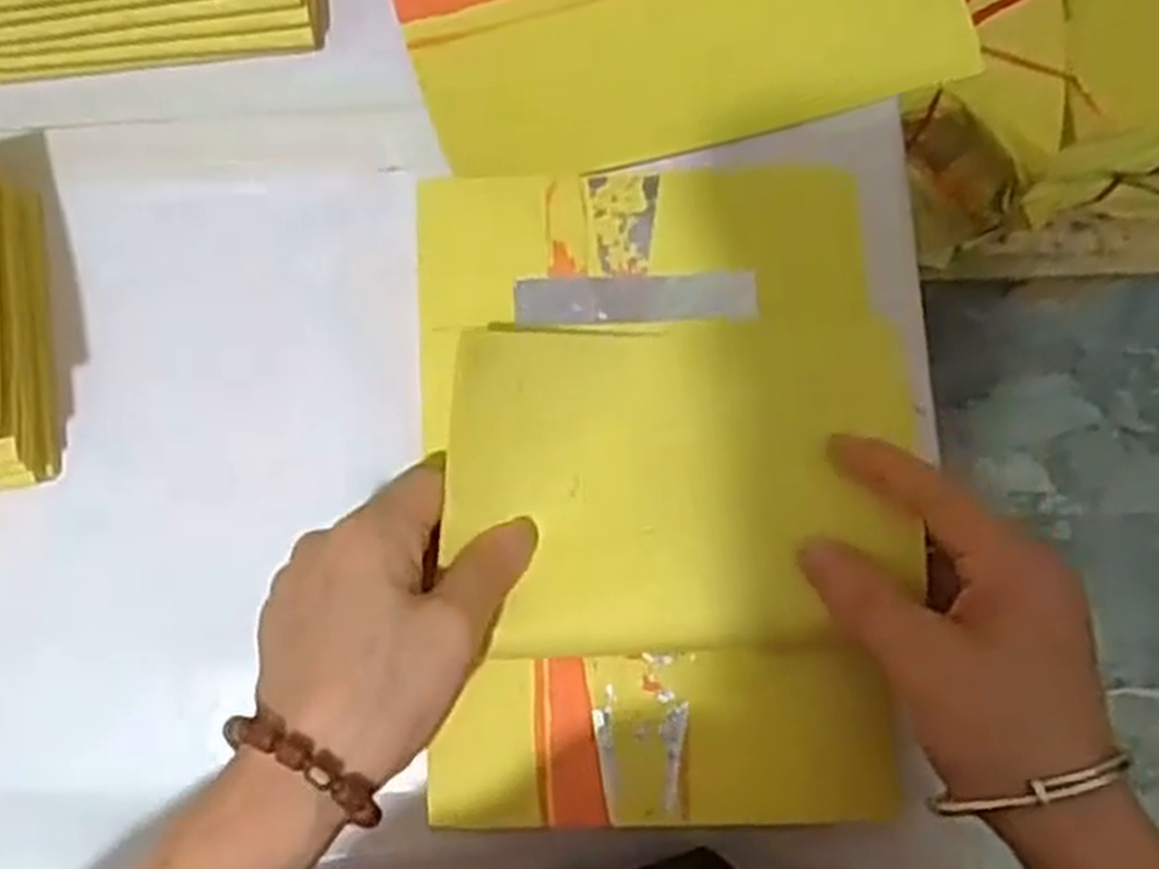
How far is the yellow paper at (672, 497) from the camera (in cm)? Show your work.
Opposite edges: (672, 172), (672, 825)
Real size ≈ 22.0 cm
Size in the image = 825 − 172 = 653 px
Focal length ≈ 1120 px
Distance from the camera = focal length × real size ÷ size in the image = 1120 × 22.0 ÷ 653 = 37.7 cm
